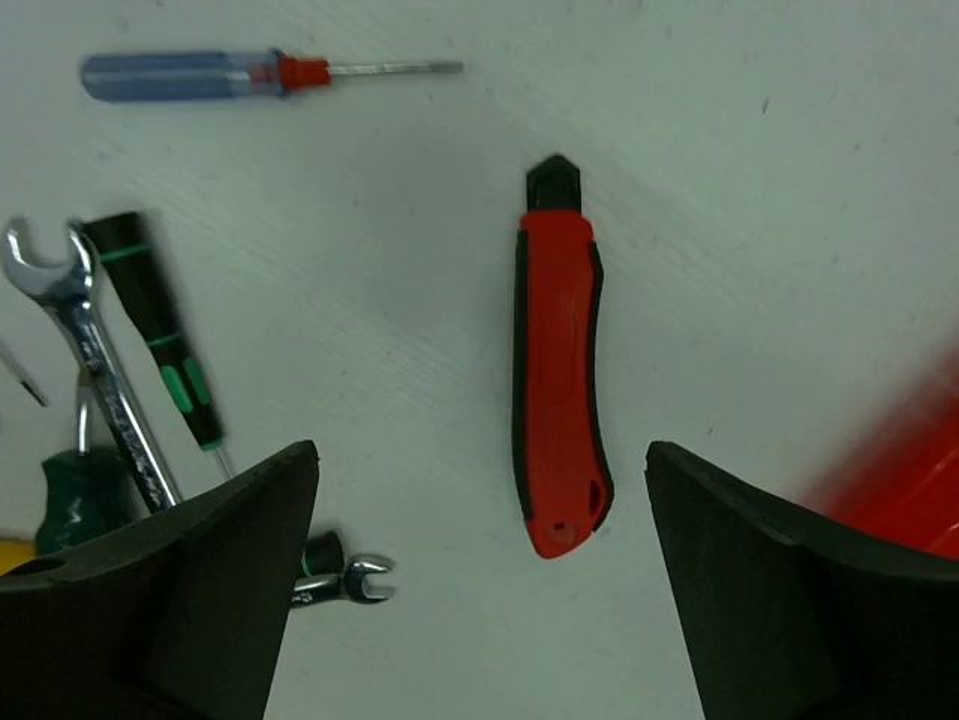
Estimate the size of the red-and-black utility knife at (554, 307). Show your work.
True size: about 16.0 cm
Edges: (547, 158), (566, 552)
Apparent size = sqrt((566 - 547)^2 + (552 - 158)^2) = 394 px
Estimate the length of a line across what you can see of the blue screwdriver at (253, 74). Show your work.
True size: about 13.2 cm
Edges: (81, 78), (462, 70)
Apparent size = sqrt((462 - 81)^2 + (78 - 70)^2) = 381 px
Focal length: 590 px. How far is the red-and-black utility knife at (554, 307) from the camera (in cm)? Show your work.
Distance from the camera = focal length * true size / apparent size = 590 * 16.0 / 394 = 24.0 cm
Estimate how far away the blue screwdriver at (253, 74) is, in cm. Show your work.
Distance from the camera = focal length * true size / apparent size = 590 * 13.2 / 381 = 20.4 cm
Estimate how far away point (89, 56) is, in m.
0.202
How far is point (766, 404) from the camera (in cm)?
25.3
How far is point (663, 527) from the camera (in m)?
0.136
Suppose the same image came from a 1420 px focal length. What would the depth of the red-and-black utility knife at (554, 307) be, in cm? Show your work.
Distance from the camera = focal length * true size / apparent size = 1420 * 16.0 / 394 = 57.7 cm
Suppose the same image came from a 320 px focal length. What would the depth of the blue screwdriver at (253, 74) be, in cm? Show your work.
Distance from the camera = focal length * true size / apparent size = 320 * 13.2 / 381 = 11.1 cm
